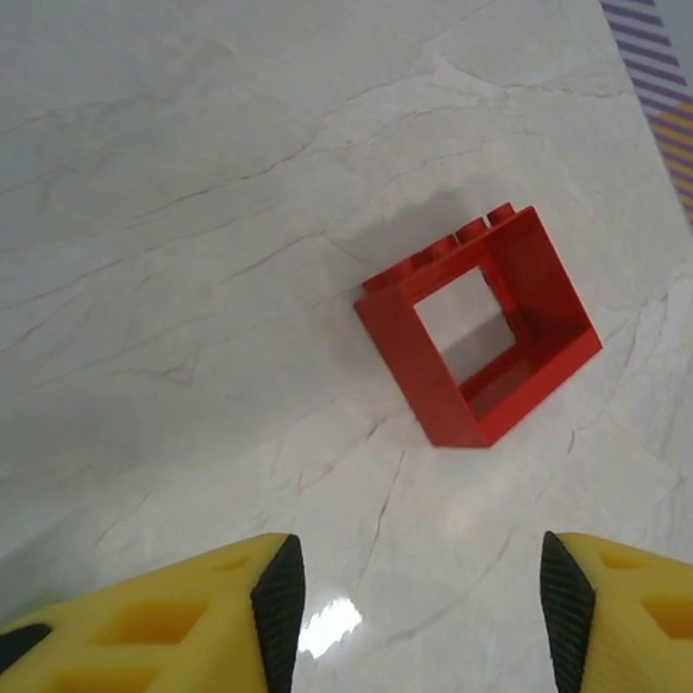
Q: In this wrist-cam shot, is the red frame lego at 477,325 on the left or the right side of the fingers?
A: From what I can see, right.
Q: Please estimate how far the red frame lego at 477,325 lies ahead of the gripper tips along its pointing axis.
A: Something like 0.130 meters.
